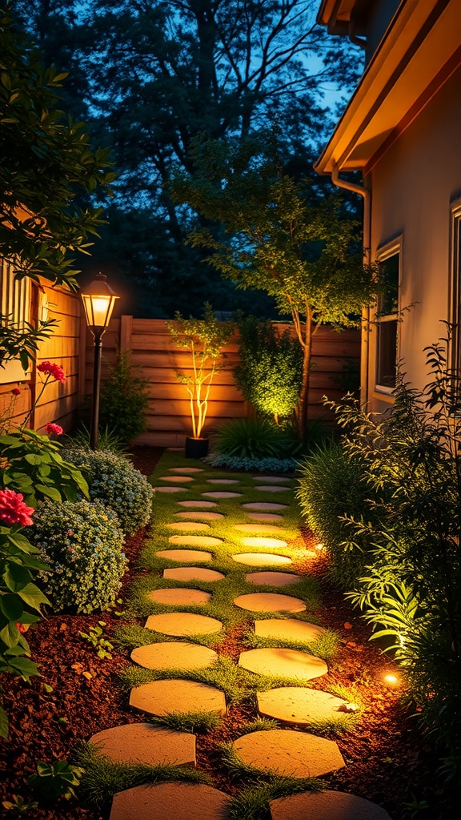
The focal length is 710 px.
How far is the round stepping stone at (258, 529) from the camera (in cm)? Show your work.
Opposite edges: (234, 528), (281, 529)
True size ≈ 36.7 cm
Size in the image = √((281 - 234)² + (529 - 528)²) = 47 px
Distance = focal length · true size / size in the image = 710 · 36.7 / 47 = 554.4 cm
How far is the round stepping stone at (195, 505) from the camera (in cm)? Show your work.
Opposite edges: (177, 504), (217, 504)
True size ≈ 34.6 cm
Size in the image = 217 - 177 = 40 px
Distance = focal length · true size / size in the image = 710 · 34.6 / 40 = 614.1 cm
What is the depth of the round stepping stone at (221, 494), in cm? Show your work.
Opposite edges: (201, 494), (242, 494)
True size ≈ 38.8 cm
Size in the image = 242 - 201 = 41 px
Distance = focal length · true size / size in the image = 710 · 38.8 / 41 = 671.9 cm
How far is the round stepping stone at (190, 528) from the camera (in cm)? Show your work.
Opposite edges: (167, 527), (209, 528)
True size ≈ 32.2 cm
Size in the image = √((209 - 167)² + (528 - 527)²) = 42 px
Distance = focal length · true size / size in the image = 710 · 32.2 / 42 = 544.3 cm
